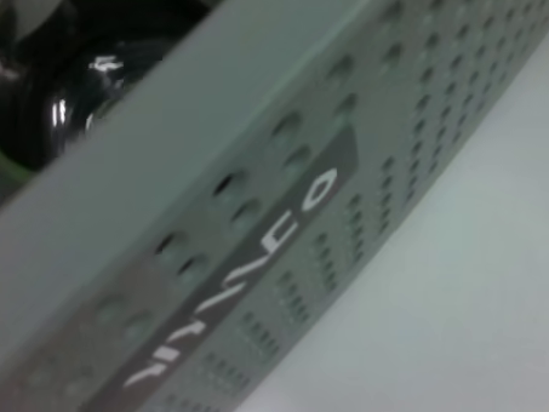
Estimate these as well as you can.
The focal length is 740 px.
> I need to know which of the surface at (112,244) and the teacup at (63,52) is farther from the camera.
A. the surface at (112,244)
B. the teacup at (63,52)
B. the teacup at (63,52)
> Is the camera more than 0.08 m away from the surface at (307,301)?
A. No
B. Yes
B. Yes
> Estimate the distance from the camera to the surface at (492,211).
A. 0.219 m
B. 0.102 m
A. 0.219 m
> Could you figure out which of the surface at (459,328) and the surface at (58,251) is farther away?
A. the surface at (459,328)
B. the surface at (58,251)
A. the surface at (459,328)
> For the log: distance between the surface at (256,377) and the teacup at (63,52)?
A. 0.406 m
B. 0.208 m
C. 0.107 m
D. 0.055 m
C. 0.107 m
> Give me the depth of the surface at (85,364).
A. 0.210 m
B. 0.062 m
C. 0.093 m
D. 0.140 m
C. 0.093 m
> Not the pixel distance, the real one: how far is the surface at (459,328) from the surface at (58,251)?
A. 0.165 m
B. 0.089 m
A. 0.165 m
